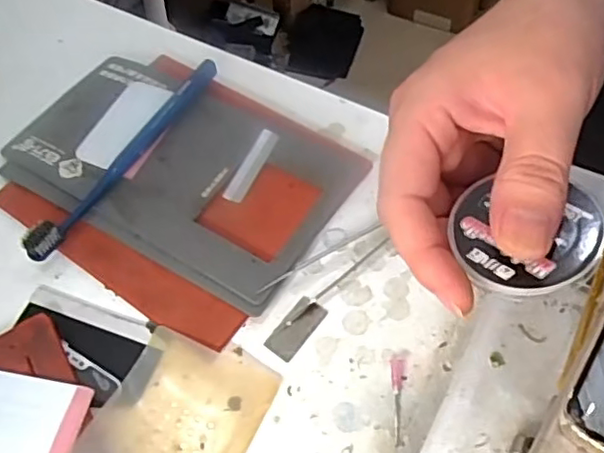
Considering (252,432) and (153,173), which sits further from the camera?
(153,173)

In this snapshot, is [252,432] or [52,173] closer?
[252,432]

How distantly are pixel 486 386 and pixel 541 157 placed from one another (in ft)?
0.34

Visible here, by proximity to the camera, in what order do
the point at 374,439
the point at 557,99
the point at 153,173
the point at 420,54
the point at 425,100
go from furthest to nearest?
the point at 420,54
the point at 153,173
the point at 374,439
the point at 425,100
the point at 557,99

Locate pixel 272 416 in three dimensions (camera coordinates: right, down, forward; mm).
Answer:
(-16, 101, 332)

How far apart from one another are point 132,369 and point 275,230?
117 millimetres

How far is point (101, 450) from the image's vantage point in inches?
12.47

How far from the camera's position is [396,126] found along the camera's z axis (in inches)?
8.90

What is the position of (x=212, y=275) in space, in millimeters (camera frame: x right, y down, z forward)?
(-54, 29, 370)

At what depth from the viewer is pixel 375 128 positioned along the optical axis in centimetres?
43.9

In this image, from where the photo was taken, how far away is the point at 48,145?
0.43 metres

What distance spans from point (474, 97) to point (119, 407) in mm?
242

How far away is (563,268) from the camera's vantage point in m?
0.20

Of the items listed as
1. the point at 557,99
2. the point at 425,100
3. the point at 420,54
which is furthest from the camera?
the point at 420,54

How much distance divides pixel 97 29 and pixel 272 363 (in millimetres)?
330

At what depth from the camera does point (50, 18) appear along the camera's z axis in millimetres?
518

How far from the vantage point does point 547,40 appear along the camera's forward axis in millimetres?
212

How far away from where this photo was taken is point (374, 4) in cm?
158.2

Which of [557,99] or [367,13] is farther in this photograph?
[367,13]

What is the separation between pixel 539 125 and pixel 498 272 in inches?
1.96

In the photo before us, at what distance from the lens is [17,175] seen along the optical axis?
417mm

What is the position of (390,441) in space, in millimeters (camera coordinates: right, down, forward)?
(45, 111, 323)

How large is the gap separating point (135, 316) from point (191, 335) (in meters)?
0.04
